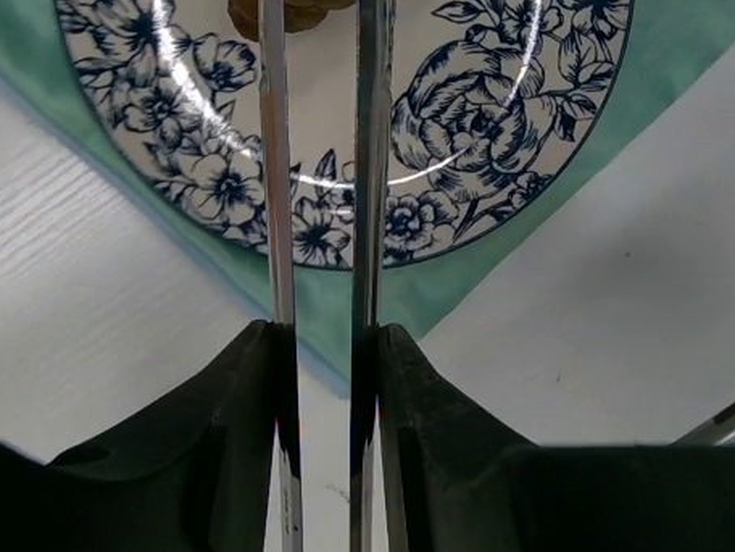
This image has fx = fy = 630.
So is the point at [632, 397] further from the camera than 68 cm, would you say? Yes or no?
no
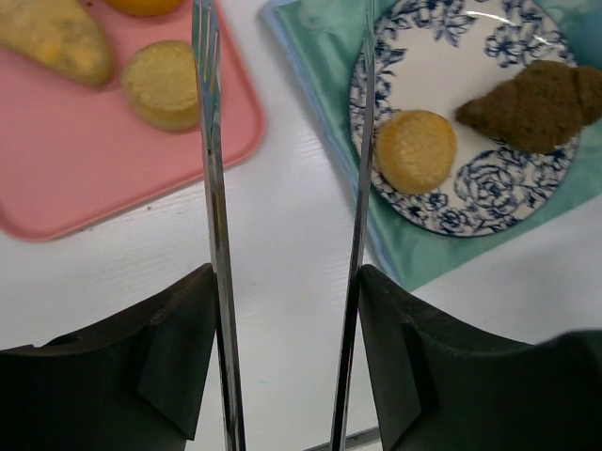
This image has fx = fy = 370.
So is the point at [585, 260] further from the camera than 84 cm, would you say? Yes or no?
no
